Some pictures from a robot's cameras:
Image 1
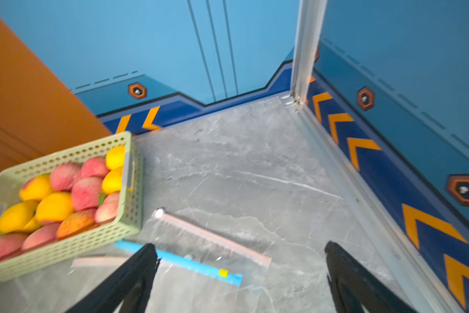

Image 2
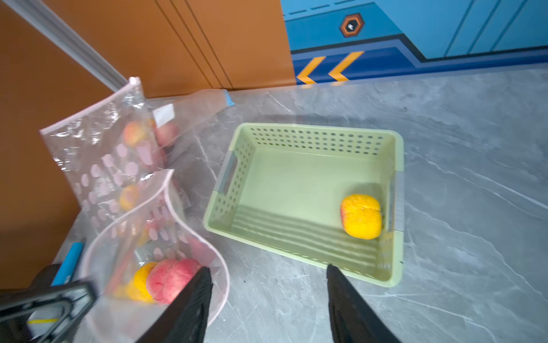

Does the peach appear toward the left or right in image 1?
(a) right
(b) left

b

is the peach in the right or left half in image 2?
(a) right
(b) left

a

